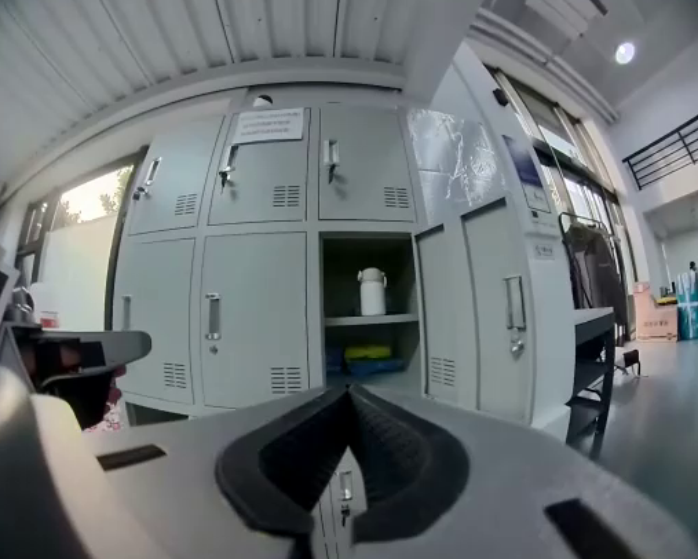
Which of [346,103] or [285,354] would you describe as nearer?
[285,354]

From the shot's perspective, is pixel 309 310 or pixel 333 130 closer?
pixel 309 310

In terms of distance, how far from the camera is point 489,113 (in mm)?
1306

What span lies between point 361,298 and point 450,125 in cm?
79.5

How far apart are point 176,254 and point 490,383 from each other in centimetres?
77.3

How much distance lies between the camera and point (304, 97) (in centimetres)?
110.7

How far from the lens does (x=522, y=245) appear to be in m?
0.299

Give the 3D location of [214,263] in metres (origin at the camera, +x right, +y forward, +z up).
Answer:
(-0.329, 0.454, 0.040)

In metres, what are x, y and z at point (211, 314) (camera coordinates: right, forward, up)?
(-0.325, 0.434, -0.082)

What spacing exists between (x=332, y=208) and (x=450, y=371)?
0.479 meters

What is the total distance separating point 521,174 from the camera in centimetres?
120.5

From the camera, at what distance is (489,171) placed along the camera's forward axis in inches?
26.63

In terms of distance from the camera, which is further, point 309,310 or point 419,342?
point 419,342

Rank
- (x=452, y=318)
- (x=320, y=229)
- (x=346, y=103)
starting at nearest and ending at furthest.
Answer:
1. (x=452, y=318)
2. (x=320, y=229)
3. (x=346, y=103)

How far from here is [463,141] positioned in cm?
68.9

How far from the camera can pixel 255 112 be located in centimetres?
54.1

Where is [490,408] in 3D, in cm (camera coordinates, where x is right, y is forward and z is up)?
(27.5, 31.6, -24.7)

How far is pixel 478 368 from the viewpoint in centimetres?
35.3

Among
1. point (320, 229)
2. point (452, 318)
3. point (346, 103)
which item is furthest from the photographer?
point (346, 103)

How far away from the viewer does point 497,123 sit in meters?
1.293

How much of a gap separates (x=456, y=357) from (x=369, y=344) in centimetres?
39.5

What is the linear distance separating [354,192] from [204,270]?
43.0 centimetres

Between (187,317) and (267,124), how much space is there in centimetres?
60.0
